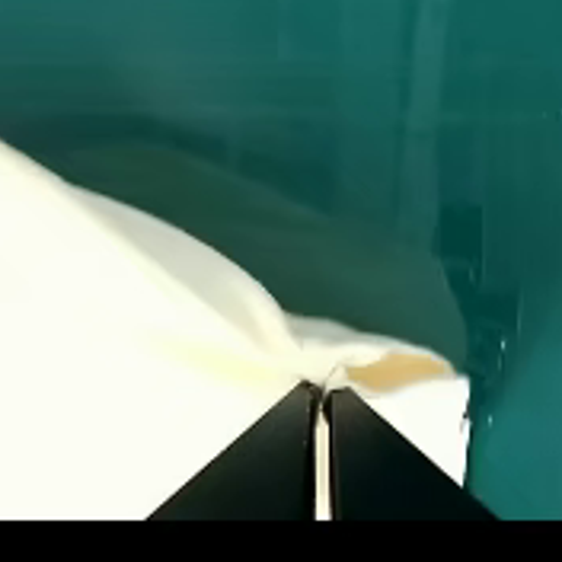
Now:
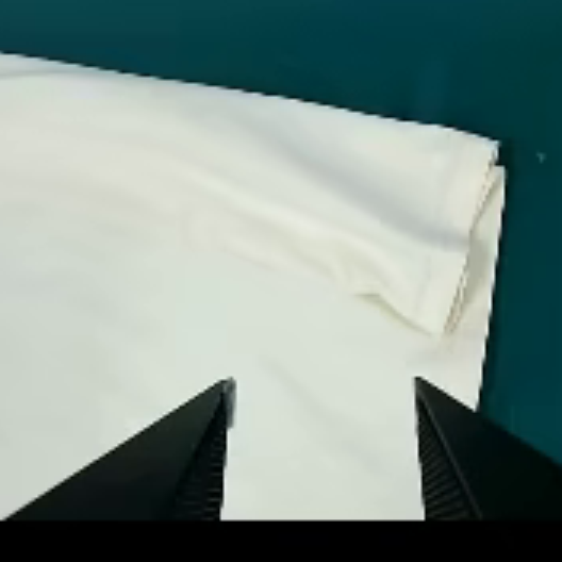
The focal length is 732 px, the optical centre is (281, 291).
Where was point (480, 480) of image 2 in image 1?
on the gripper
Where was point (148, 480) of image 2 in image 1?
on the gripper
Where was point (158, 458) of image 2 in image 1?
on the gripper
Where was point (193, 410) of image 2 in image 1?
on the gripper
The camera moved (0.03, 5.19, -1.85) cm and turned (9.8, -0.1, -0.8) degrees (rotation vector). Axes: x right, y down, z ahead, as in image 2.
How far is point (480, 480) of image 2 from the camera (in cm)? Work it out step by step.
Same point in image 1: it moves with the camera, so can't triangulate
Depth ~ 11.8 cm
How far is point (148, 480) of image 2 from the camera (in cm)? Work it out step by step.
Same point in image 1: it moves with the camera, so can't triangulate
Depth ~ 11.6 cm
